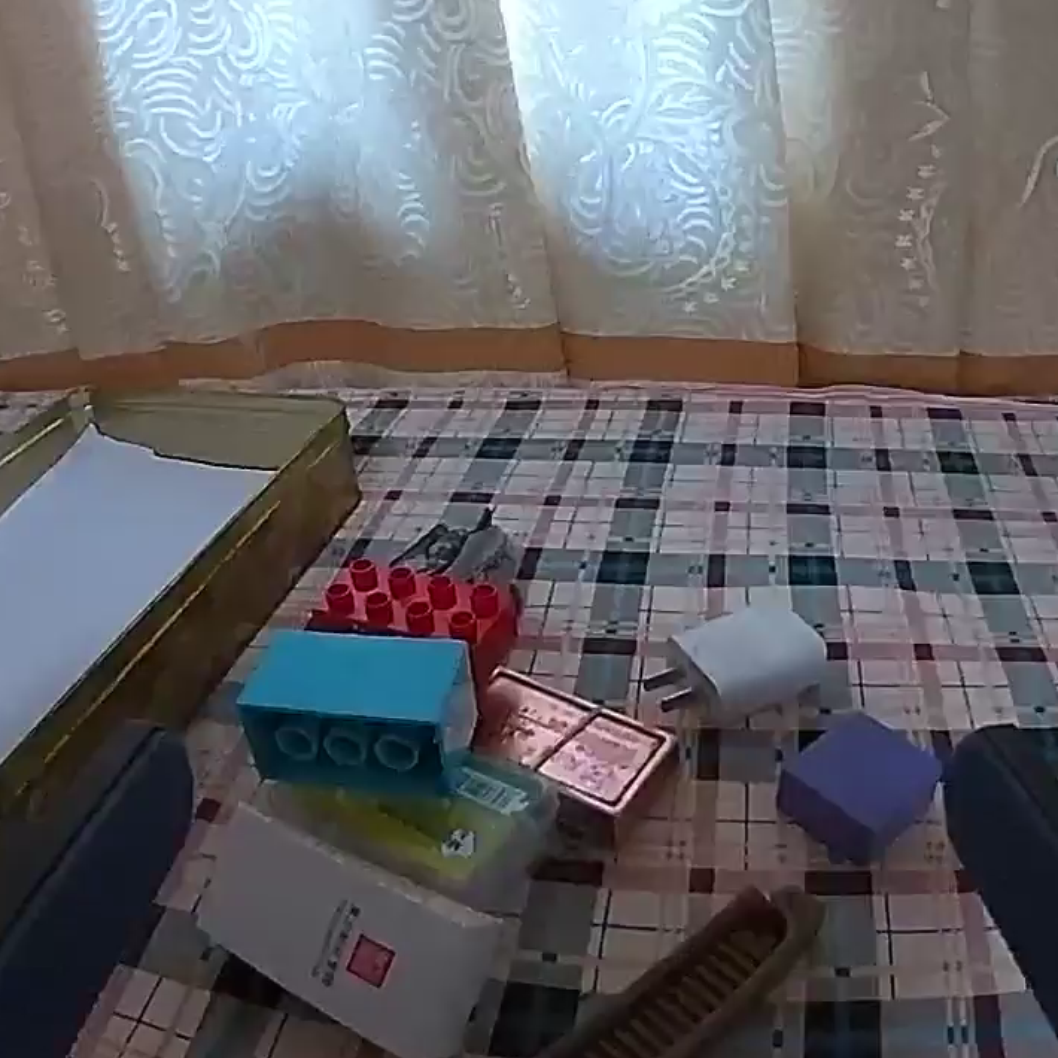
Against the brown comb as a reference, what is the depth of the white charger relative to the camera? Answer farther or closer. farther
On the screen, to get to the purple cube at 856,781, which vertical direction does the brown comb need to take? up
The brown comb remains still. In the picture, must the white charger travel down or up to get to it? down
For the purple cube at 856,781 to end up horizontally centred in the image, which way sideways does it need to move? left
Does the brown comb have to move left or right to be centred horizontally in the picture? left
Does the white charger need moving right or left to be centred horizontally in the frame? left
